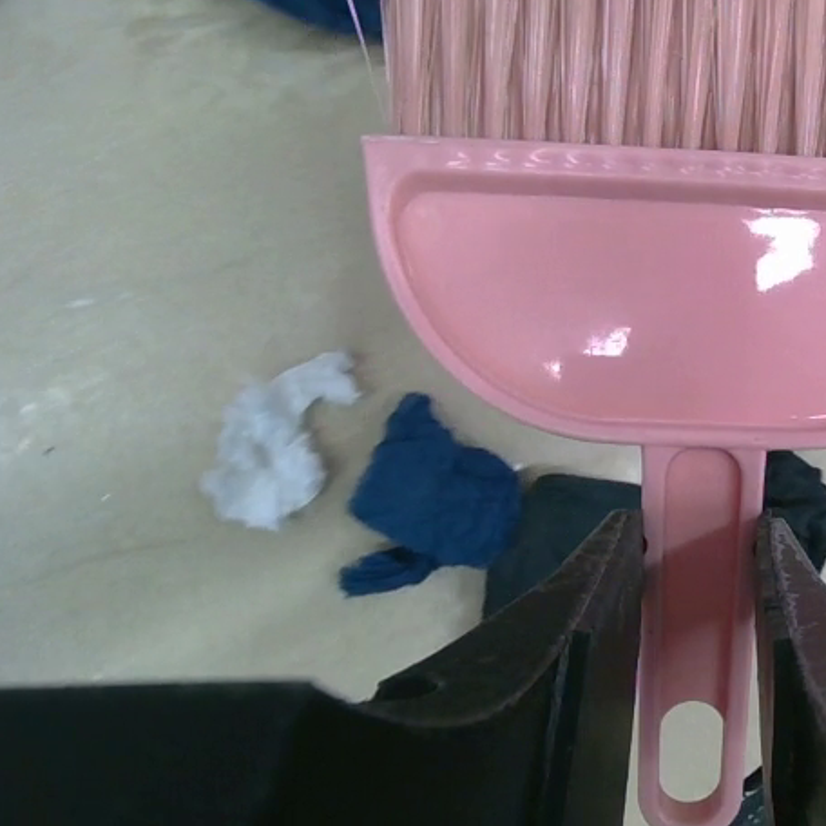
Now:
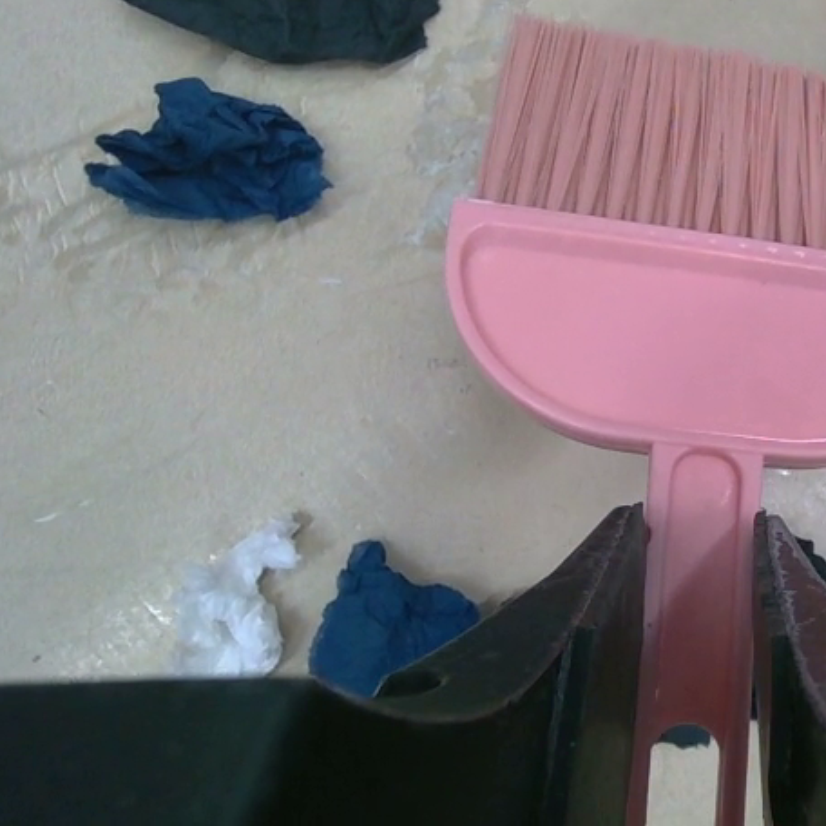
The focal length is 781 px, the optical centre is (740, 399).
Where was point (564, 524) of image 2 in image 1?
hidden
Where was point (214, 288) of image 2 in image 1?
[298, 100]
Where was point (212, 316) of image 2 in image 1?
[292, 128]
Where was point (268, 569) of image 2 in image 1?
[321, 401]
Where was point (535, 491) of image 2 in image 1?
hidden
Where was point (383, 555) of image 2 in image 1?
[430, 409]
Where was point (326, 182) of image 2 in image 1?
hidden
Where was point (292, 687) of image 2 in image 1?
on the gripper
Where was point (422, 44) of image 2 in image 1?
out of view
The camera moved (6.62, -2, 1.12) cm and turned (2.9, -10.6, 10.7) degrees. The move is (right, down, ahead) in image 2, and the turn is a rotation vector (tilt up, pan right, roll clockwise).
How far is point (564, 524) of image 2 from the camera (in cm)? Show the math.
Same point in image 1: hidden, so can't triangulate
Depth: about 26.9 cm
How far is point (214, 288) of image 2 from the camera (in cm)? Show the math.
Same point in image 1: (298, 100)
Lens distortion: small
Corrected for the turn = (298, 100) rotated by (-2.9, 10.6, -10.7) degrees = (438, 233)
Shift in x = 438 - 214 = 224 px
Pixels from centre = 438 - 740 = -302 px
Depth = (focal length * move right - pixels from centre * move ahead) / shift = (781 * 6.62 - (-302) * 1.12) / 224 = (5170.22 - (-338.24)) / 224 = 5508.46 / 224 = 24.6 cm
